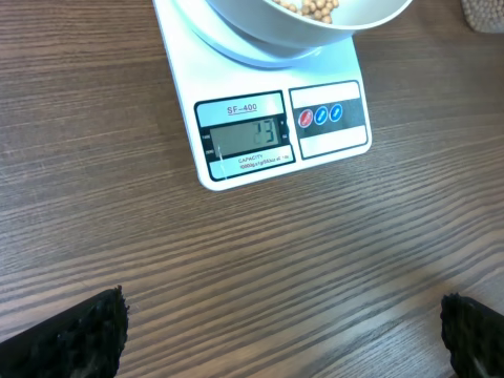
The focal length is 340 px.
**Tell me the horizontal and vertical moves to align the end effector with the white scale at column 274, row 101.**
left: 0.014 m, then up: 0.020 m

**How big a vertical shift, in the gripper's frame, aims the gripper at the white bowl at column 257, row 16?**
up: 0.076 m

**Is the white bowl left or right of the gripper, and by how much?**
left: 0.019 m

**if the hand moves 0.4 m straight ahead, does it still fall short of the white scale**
no

